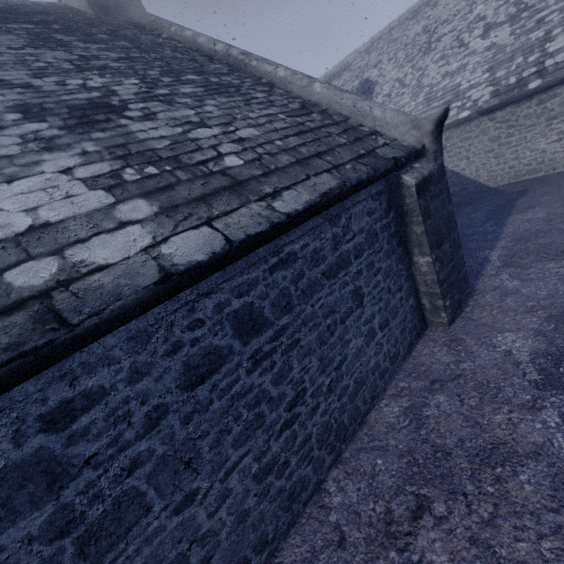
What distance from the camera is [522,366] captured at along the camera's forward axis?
11.7 ft

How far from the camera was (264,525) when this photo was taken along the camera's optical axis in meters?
2.70

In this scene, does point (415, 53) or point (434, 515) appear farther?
point (415, 53)

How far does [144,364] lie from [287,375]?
4.65 ft

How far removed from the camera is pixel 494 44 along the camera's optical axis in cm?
1076

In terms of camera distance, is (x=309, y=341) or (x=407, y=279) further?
(x=407, y=279)

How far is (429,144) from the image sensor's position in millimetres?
4355

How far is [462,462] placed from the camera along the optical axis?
9.37ft

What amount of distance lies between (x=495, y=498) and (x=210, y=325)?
2942 mm

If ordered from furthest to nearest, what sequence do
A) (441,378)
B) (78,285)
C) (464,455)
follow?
1. (441,378)
2. (464,455)
3. (78,285)

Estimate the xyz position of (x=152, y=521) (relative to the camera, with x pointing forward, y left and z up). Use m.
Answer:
(2.07, 0.95, -1.75)

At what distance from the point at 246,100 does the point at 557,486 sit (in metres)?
5.98

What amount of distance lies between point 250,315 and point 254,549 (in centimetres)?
217

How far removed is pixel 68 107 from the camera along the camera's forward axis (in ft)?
11.2

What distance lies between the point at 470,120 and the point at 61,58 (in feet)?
41.8

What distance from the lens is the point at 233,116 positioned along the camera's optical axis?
13.4ft

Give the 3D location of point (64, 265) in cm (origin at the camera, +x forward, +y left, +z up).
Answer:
(193, 148, 11)

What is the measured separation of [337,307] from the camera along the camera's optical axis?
3.44 metres

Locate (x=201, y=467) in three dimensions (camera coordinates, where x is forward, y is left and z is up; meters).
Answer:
(2.31, 0.66, -1.52)

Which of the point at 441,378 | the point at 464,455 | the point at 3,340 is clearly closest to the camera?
the point at 3,340

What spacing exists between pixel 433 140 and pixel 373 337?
10.4ft

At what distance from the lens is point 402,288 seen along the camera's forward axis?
443 centimetres
